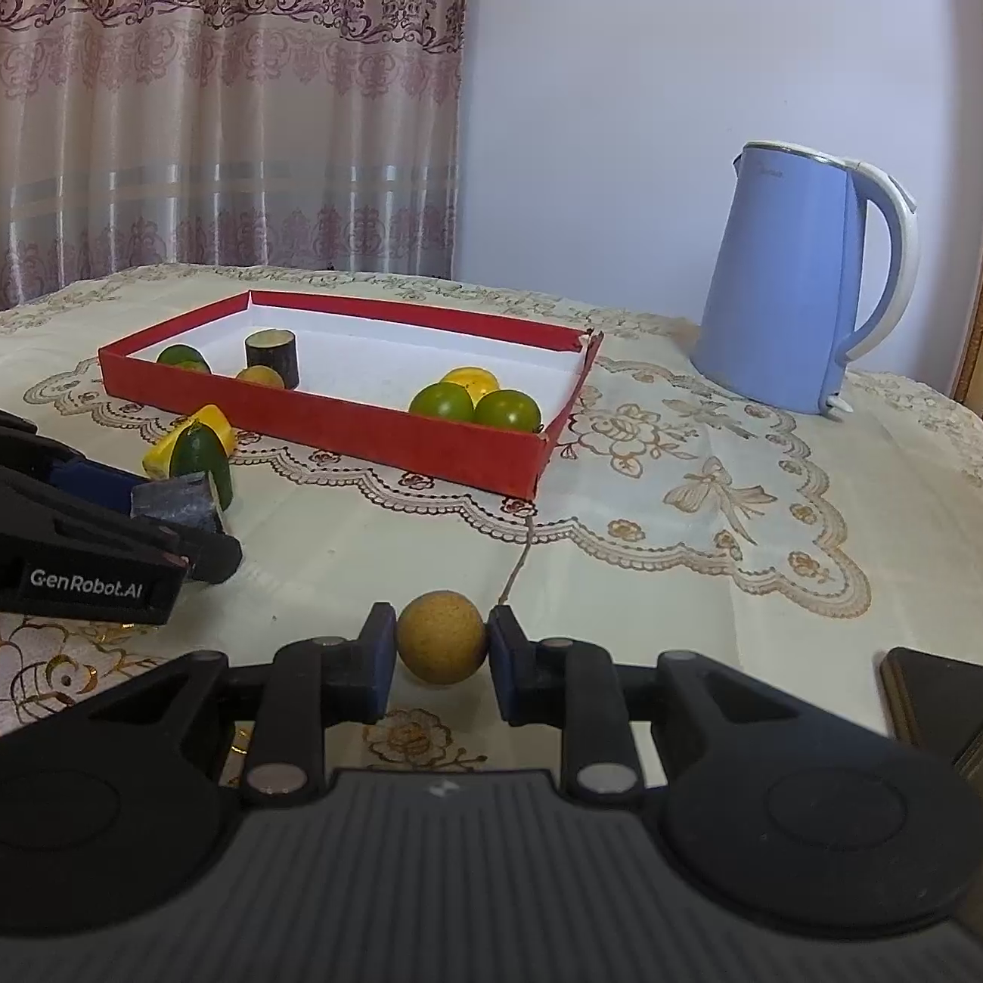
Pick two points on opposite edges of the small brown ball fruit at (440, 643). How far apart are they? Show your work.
Actual span ≈ 2.3 cm
Edge pixels: (437, 590), (443, 684)
Apparent span = sqrt((443 - 437)^2 + (684 - 590)^2) = 94 px
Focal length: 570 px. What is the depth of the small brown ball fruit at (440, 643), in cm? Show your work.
Depth = focal length * actual span / apparent span = 570 * 2.3 / 94 = 13.9 cm
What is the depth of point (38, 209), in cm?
73.1
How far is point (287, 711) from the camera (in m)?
0.07
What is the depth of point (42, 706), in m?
0.14
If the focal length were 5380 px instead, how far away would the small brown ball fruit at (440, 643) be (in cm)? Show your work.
Depth = focal length * actual span / apparent span = 5380 * 2.3 / 94 = 131.6 cm
